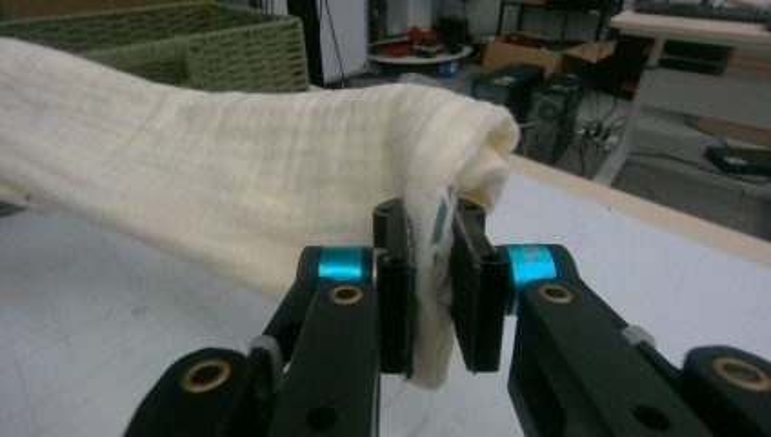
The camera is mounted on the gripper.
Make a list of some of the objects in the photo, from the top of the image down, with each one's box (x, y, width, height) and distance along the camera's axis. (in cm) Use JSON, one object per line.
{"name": "green woven basket", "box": [0, 4, 309, 89], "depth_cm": 41.3}
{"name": "white desk", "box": [595, 11, 176, 175], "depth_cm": 139.1}
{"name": "cardboard box", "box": [482, 33, 133, 43], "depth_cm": 241.3}
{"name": "white desk", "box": [371, 46, 102, 30], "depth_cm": 290.3}
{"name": "black computer tower", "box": [471, 64, 75, 60], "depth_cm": 158.8}
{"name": "black computer tower", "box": [516, 75, 70, 89], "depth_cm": 164.4}
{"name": "white desk", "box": [0, 160, 771, 277], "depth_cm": 25.9}

